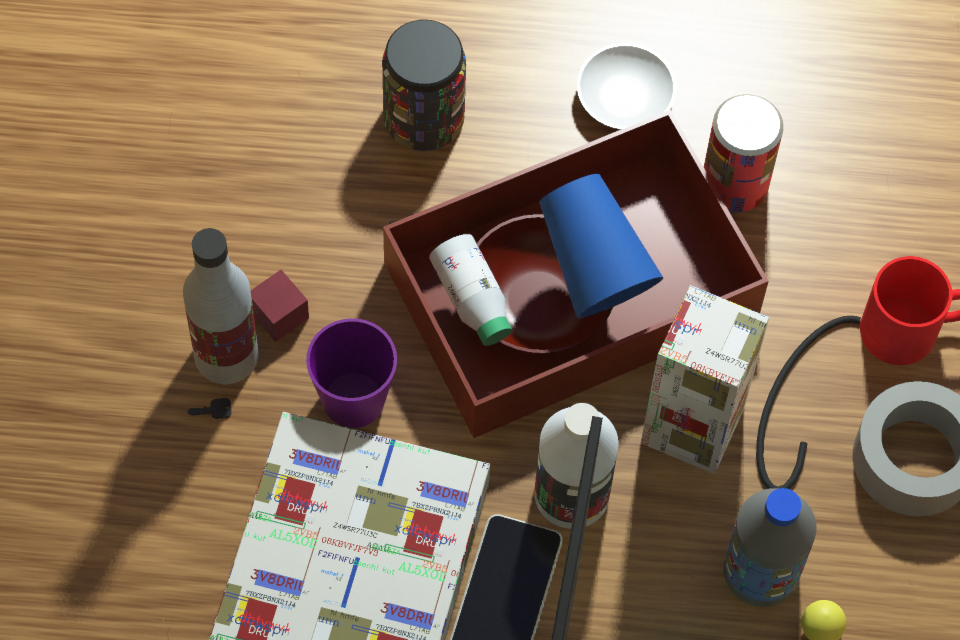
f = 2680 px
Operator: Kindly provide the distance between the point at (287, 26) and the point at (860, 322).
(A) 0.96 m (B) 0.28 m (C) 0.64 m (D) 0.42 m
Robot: (C) 0.64 m
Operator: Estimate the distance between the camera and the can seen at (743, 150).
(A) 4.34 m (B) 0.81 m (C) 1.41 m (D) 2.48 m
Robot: (D) 2.48 m
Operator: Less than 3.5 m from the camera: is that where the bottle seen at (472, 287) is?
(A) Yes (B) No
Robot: (A) Yes
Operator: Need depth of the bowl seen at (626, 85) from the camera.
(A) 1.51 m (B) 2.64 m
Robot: (B) 2.64 m
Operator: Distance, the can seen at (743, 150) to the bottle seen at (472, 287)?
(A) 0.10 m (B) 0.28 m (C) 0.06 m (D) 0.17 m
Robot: (B) 0.28 m
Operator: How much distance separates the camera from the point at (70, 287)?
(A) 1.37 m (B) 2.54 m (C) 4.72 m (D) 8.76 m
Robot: (B) 2.54 m
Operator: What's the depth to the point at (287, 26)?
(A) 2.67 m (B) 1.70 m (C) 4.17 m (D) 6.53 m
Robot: (A) 2.67 m
